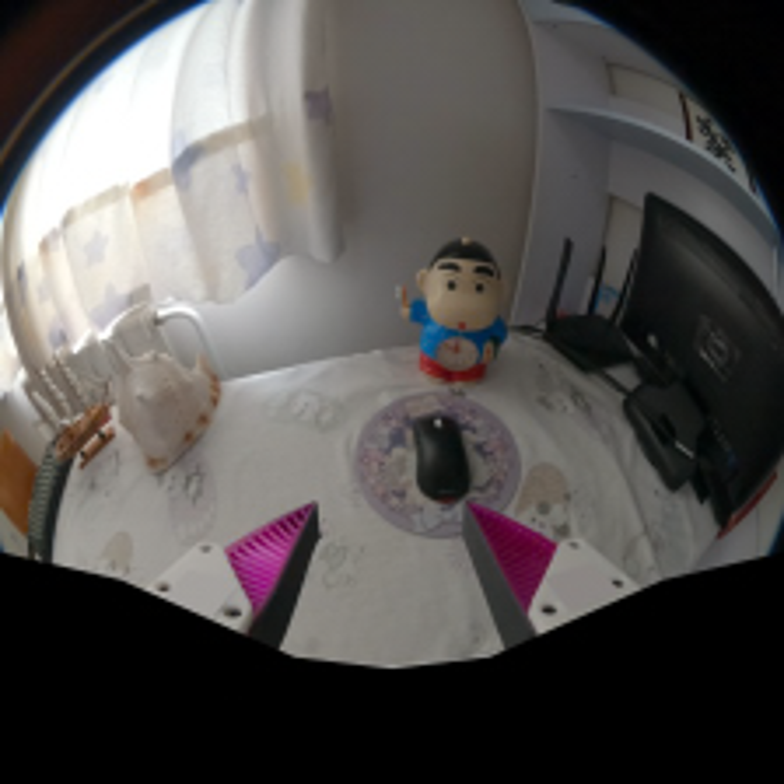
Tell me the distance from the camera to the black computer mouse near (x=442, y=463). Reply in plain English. 36.0 centimetres or so.
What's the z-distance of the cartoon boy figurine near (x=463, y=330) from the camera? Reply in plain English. Approximately 40.5 centimetres.
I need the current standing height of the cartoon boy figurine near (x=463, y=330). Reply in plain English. It's 21.5 centimetres tall.
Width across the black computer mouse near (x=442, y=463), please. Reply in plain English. 6.1 centimetres wide.
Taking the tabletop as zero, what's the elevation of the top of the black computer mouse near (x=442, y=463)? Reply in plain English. Its top is 3.6 centimetres up.
